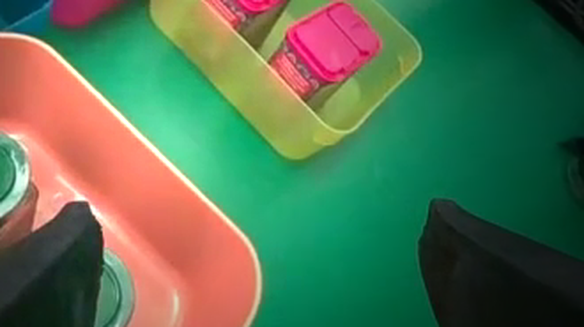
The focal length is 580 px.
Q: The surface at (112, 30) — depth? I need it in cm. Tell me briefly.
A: Roughly 40.9 cm from the viewpoint.
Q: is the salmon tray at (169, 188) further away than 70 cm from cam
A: no
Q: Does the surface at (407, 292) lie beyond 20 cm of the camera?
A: yes
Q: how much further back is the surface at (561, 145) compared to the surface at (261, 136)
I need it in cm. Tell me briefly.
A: By about 15.1 cm.
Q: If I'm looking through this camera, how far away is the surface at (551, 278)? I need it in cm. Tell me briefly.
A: Its depth is about 7.9 cm.
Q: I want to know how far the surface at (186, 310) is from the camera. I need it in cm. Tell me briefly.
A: I'd estimate 34.3 cm.
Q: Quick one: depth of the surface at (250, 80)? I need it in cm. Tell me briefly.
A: 39.3 cm or so.
